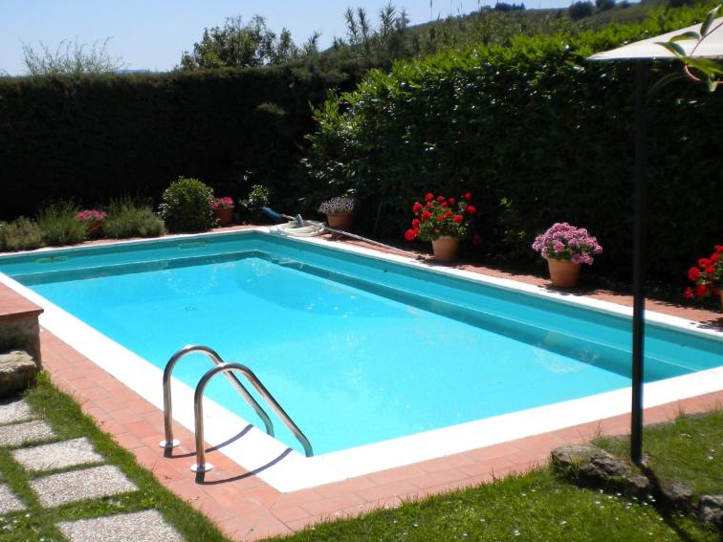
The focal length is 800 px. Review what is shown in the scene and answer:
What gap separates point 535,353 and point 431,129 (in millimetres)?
5401

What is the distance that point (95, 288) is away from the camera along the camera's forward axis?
1254 cm

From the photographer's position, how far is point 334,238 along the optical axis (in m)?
14.7

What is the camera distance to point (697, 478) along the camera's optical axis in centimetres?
433

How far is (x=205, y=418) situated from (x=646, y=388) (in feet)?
11.1

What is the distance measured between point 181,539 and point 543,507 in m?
1.79

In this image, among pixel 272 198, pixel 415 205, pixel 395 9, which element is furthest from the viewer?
pixel 395 9

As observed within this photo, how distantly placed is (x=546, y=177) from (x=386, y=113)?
3943 millimetres

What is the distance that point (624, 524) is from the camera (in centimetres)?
387

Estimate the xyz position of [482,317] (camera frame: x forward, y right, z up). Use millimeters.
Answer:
(10017, 1501, -583)

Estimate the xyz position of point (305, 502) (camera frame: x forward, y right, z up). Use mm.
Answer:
(4252, -298, -1233)

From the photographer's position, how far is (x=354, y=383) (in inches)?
307

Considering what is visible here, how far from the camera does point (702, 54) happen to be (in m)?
4.04

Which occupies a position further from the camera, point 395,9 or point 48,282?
point 395,9

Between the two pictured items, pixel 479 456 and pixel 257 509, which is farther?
pixel 479 456

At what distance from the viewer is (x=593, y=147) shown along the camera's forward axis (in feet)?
33.5

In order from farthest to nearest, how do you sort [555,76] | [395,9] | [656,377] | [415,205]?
1. [395,9]
2. [415,205]
3. [555,76]
4. [656,377]

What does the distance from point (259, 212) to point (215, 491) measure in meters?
13.1

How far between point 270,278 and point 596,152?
5562 mm

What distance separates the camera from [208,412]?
5768 mm

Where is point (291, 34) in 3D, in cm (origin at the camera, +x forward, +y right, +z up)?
(2972, -261, 874)

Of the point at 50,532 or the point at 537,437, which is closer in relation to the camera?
the point at 50,532

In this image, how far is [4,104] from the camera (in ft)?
50.3
